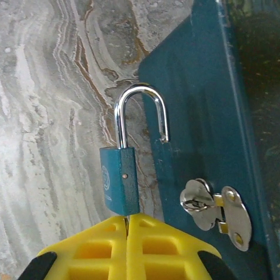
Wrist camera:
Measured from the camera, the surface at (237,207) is 0.080 metres away.
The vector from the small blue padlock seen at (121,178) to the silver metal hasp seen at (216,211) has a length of 0.039 metres.
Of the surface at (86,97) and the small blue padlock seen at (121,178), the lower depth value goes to the small blue padlock seen at (121,178).
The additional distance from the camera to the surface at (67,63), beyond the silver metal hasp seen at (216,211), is 0.036 metres.
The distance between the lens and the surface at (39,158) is 0.117 metres.
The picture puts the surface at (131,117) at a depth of 0.139 metres.
